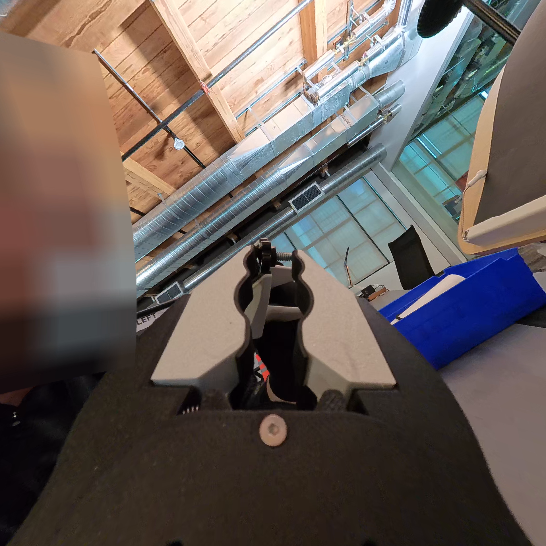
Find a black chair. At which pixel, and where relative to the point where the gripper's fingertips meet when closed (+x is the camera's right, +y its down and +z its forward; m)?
[409,260], offset (0.961, -0.076, 1.463)

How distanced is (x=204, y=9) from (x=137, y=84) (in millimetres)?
861

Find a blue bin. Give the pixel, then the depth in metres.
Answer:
[457,310], 0.389 metres

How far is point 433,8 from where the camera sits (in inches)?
49.90

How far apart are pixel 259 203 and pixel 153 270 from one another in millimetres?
2107

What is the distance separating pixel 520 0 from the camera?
2725mm

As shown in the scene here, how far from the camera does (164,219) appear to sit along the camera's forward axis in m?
3.055

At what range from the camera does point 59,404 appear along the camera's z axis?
27.7 centimetres

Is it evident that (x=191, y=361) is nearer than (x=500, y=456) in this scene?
Yes

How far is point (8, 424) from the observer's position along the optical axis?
0.770ft

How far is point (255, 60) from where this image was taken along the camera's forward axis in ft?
8.302

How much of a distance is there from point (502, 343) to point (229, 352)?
1.560 feet

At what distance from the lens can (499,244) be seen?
227 millimetres

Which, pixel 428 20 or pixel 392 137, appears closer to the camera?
pixel 428 20

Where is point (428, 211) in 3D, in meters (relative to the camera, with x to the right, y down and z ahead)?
(3.134, -1.249, 4.628)

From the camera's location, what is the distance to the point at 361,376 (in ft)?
0.213

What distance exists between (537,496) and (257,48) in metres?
3.456

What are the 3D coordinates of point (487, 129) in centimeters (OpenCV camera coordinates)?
(26.9, -18.0, 28.7)

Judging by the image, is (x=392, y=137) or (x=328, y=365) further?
(x=392, y=137)
